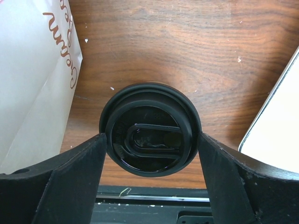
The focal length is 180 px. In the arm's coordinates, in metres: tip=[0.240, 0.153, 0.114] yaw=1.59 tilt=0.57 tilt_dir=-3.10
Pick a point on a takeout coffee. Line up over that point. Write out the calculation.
Takeout coffee: pixel (149, 135)
Where the gripper would land: (151, 134)
Gap right in the image ≈ -0.001 m
Gap up in the image ≈ -0.001 m
Image right, in the arm's axes = (cos(yaw), sin(yaw)) = (cos(1.59), sin(1.59)) = (-0.019, 1.000)
Image up, in the arm's axes = (-sin(yaw), cos(yaw)) = (-1.000, -0.019)
Move = gap right × image right + gap up × image up = -0.001 × (-0.019, 1.000) + (-0.001) × (-1.000, -0.019) = (0.001, -0.001) m
New position = tip + move = (0.240, 0.153) + (0.001, -0.001) = (0.241, 0.152) m
Distance to move = √(0.001² + (-0.001)²) = 0.001 m
Lined up before moving (within 0.02 m)? 0.001 < 0.02, so yes
